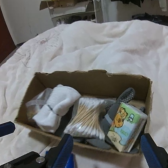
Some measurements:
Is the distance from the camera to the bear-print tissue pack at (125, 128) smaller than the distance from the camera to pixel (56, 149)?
no
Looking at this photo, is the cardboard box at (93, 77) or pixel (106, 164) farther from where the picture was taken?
the cardboard box at (93, 77)
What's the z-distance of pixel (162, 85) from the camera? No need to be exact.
around 26 centimeters
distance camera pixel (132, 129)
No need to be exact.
around 14 centimeters
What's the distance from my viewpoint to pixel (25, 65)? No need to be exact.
around 51 centimeters
